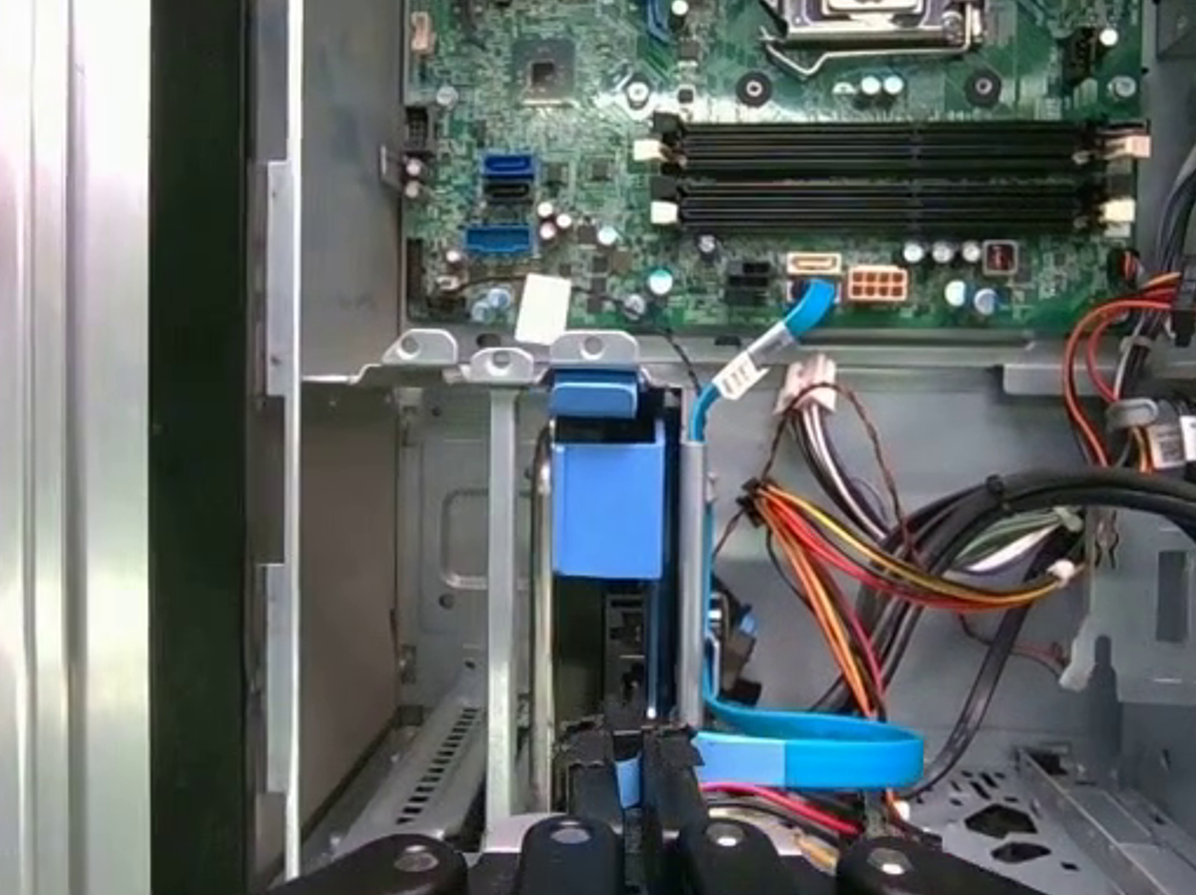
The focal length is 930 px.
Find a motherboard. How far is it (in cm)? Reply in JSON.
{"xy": [720, 73], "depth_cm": 31.6}
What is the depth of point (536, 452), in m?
0.194
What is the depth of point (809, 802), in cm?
17.4
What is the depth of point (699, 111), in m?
0.317
